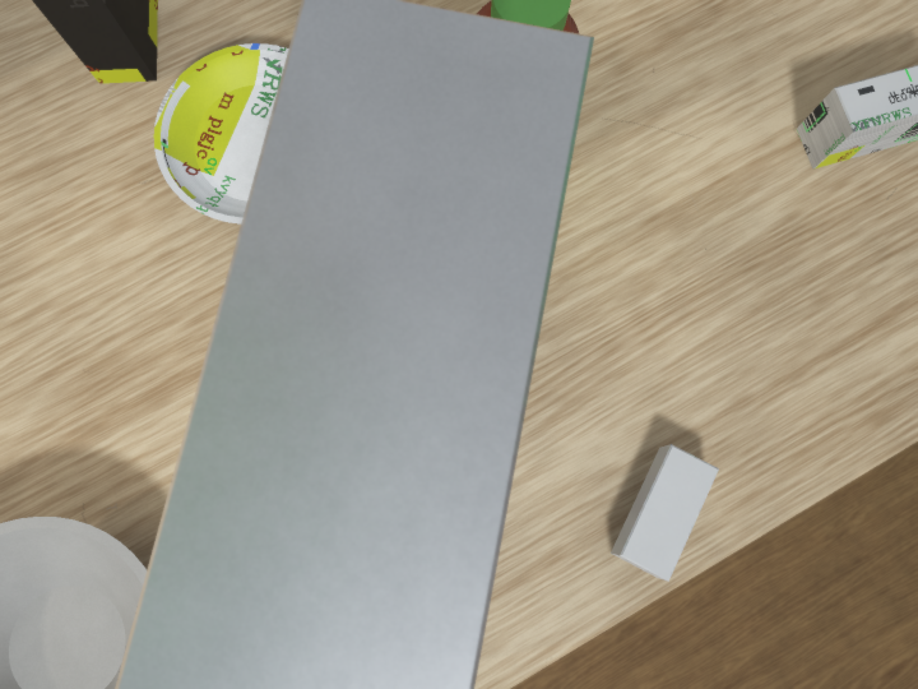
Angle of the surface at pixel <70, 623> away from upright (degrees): 90
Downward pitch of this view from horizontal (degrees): 78
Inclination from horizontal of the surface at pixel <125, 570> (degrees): 52
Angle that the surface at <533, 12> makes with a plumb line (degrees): 90
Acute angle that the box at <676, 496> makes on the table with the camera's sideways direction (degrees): 62
